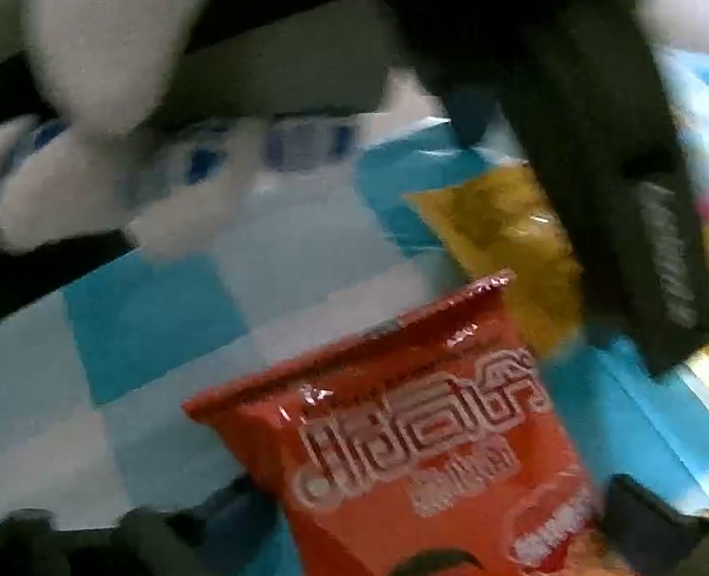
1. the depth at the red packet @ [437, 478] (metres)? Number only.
0.120
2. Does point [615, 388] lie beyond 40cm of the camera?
no
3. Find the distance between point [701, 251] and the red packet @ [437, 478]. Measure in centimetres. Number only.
6.7
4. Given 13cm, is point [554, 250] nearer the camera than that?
no
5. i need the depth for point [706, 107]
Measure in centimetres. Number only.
26.4
